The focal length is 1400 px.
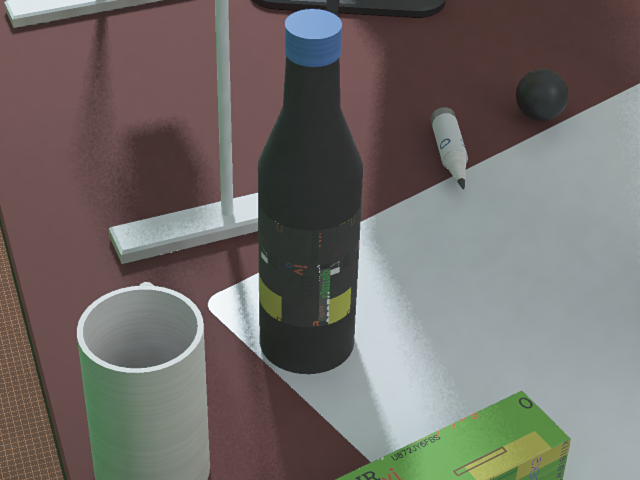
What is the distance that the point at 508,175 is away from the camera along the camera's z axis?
3.339ft

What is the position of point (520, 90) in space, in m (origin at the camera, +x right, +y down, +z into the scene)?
(0.151, -0.113, 1.054)

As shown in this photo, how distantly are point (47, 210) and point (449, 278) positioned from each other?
28.5 cm

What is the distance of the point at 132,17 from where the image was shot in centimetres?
117.6

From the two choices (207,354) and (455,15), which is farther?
(455,15)

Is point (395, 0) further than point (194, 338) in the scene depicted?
Yes

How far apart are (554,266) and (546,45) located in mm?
281

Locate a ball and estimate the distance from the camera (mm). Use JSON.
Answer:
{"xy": [542, 94], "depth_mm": 1043}

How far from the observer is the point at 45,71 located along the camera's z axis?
3.643 ft

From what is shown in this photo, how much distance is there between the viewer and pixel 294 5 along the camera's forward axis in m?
1.184

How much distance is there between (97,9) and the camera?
1176 mm

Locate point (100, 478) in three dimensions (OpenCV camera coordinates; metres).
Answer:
(-0.122, 0.132, 0.775)

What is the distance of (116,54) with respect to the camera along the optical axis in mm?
1132

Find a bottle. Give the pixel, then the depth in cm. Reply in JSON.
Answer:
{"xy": [309, 208], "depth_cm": 77.5}

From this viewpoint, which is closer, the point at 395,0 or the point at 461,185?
the point at 461,185

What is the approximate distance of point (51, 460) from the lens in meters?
1.809

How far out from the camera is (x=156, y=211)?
978mm

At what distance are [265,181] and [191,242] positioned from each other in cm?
17.7

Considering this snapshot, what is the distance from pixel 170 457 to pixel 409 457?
0.423 feet
